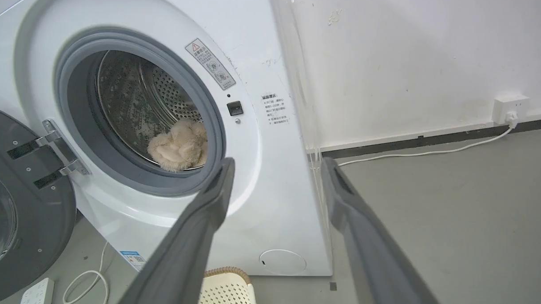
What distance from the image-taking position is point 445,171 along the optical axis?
2.427ft

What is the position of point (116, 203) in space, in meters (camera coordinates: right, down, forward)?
(-0.383, 0.127, 0.532)

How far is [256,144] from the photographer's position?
37.8 centimetres

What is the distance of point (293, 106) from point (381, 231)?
0.263m

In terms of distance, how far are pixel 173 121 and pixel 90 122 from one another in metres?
0.199

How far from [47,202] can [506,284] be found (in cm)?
100.1

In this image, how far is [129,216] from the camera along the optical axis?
20.93 inches

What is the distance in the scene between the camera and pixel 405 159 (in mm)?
846

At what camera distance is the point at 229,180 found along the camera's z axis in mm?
99

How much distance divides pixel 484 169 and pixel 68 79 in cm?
113.6

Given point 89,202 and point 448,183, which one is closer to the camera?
point 89,202

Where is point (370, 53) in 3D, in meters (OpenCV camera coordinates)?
(0.341, -0.339, 0.736)

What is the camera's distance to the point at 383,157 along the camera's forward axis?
89.4 cm

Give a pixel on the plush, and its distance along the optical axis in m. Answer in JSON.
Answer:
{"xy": [179, 144], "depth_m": 0.567}

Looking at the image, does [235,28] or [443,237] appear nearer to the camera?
[235,28]

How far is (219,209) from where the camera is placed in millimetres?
87

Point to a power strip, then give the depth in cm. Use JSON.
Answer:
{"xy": [36, 296], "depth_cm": 70.4}

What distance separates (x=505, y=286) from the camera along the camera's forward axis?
430mm

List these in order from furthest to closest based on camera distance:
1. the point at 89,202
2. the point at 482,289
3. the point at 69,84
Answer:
1. the point at 89,202
2. the point at 482,289
3. the point at 69,84
